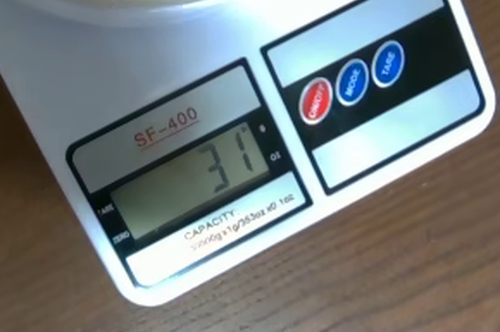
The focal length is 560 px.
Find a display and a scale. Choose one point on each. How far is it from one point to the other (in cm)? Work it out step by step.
Display: at (223, 164), depth ≈ 19.1 cm
Scale: at (230, 112), depth ≈ 18.9 cm
Gap in the image plane ≈ 1.7 cm
Depth gap = 19.1 − 18.9 = 0.2 cm
Straight-line distance = √(gap in the image plane² + depth gap²) = √(1.7² + 0.2²) = 1.7 cm
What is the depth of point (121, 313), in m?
0.206
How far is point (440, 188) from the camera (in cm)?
21.6
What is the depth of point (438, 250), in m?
0.216
